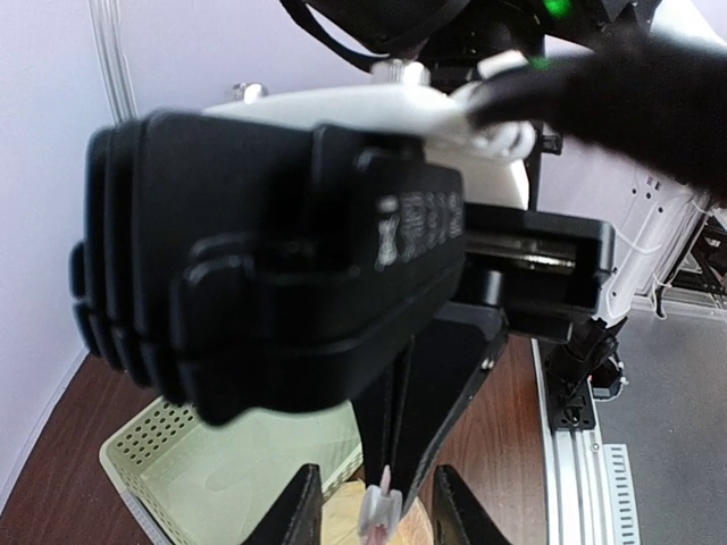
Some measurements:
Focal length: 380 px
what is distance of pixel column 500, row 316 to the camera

Approx. 9 cm.

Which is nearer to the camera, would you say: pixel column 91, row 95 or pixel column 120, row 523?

Pixel column 120, row 523.

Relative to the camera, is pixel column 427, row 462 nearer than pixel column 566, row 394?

Yep.

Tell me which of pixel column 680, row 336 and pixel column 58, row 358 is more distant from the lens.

Pixel column 680, row 336.

